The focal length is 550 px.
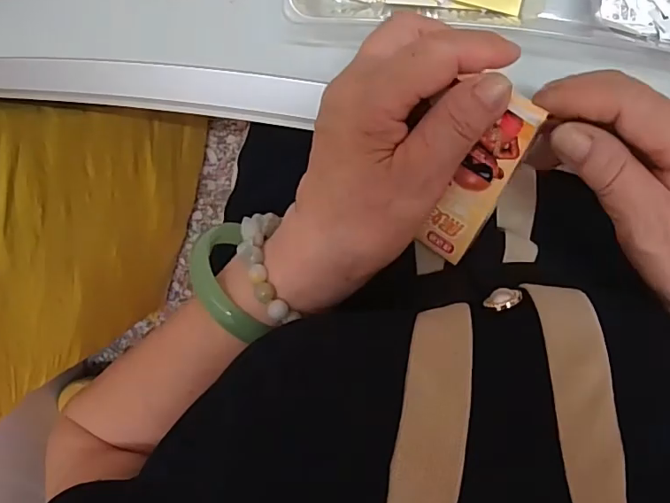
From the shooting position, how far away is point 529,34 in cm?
28.9

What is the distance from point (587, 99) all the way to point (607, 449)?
13.6cm

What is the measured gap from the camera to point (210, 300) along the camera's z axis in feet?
0.850

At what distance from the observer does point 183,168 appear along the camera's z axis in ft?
3.178

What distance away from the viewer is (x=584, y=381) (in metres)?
0.189

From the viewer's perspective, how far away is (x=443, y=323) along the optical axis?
8.38 inches

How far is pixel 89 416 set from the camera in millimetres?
301

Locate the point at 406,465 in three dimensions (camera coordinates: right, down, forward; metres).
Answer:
(0.023, 0.072, 0.171)

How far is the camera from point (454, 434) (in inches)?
6.97

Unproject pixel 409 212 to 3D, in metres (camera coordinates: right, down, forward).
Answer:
(0.030, -0.016, 0.217)

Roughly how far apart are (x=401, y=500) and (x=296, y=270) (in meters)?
0.110

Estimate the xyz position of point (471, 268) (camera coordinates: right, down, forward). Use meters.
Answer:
(0.071, 0.009, 0.276)

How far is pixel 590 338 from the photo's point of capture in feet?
0.660

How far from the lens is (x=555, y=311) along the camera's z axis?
213 millimetres
